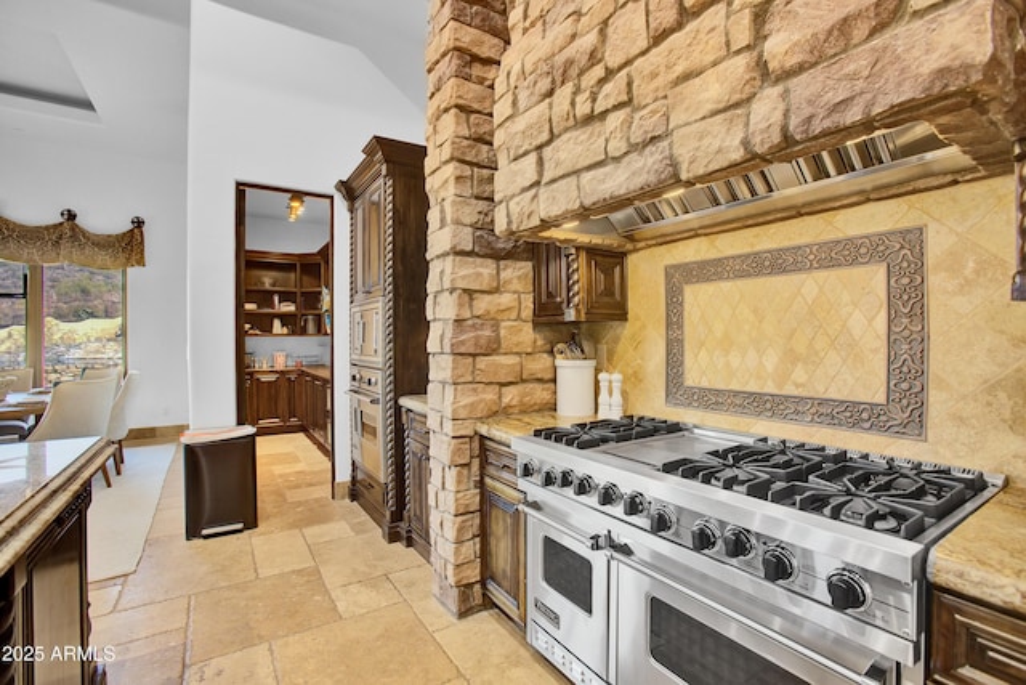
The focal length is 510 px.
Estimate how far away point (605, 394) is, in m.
2.477
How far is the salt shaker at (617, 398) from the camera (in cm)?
244.3
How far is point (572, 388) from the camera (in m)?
2.537
